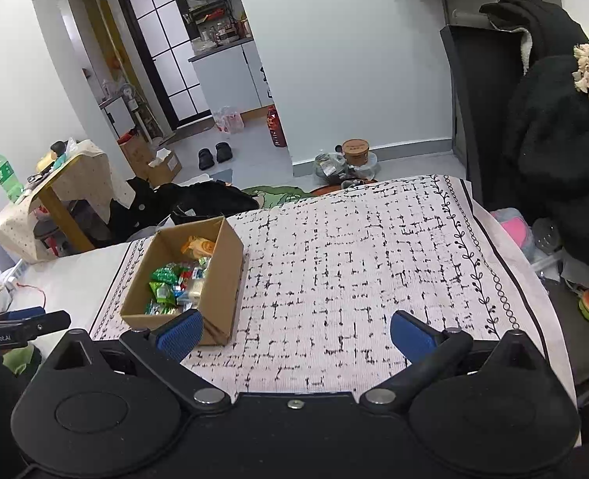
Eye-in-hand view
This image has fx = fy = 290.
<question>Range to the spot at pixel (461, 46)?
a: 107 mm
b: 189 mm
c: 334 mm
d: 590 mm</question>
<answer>c</answer>
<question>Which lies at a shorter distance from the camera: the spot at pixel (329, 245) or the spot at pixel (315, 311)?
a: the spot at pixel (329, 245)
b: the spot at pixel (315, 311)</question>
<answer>b</answer>
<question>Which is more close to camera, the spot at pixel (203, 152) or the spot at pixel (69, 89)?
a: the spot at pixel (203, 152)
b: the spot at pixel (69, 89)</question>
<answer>b</answer>
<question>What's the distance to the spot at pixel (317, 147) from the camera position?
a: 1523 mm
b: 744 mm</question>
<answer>a</answer>
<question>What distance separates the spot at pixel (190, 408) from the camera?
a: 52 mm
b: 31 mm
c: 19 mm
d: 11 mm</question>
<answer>a</answer>
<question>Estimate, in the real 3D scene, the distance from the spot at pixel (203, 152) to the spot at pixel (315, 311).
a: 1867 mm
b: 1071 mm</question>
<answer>a</answer>
